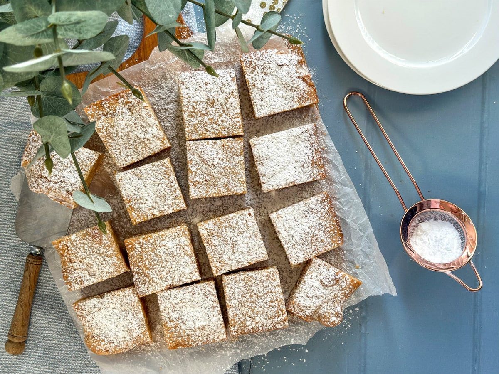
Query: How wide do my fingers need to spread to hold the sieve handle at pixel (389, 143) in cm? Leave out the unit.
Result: 2.3
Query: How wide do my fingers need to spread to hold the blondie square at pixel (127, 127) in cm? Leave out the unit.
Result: 5.6
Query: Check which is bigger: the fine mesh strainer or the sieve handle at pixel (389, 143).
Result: fine mesh strainer
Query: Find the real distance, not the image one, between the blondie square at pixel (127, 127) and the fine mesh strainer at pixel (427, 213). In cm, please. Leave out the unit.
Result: 29.9
